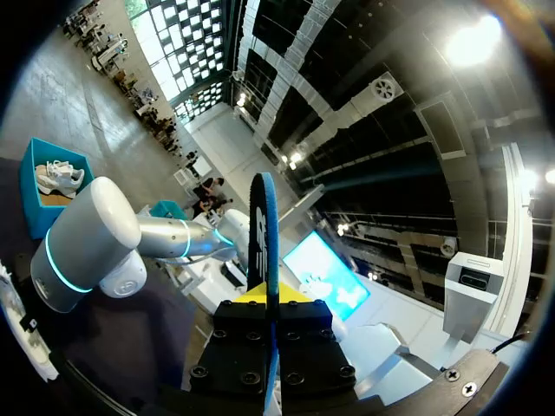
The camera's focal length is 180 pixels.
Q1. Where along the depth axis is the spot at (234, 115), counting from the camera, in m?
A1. 8.64 meters

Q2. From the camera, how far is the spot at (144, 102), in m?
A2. 5.13 meters

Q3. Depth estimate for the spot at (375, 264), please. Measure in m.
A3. 7.26 meters

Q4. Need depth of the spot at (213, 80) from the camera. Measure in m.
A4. 7.08 meters

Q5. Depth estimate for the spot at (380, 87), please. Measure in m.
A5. 3.06 meters

